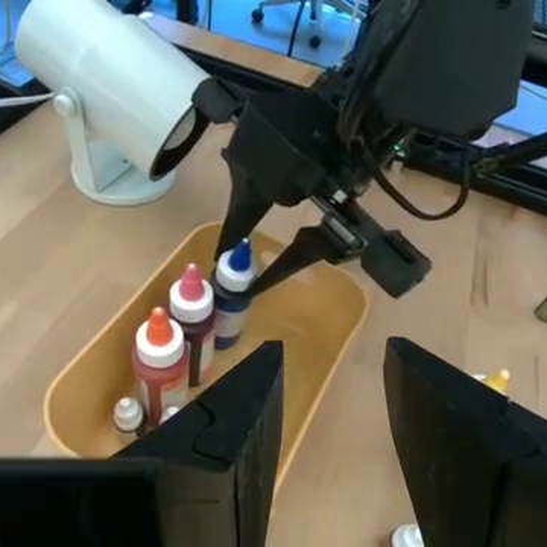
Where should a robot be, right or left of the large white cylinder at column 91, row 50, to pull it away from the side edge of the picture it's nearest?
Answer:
Right
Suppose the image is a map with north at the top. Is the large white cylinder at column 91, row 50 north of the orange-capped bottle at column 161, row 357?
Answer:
Yes
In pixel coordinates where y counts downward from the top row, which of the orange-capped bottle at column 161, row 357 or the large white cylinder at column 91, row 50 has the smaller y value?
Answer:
The large white cylinder
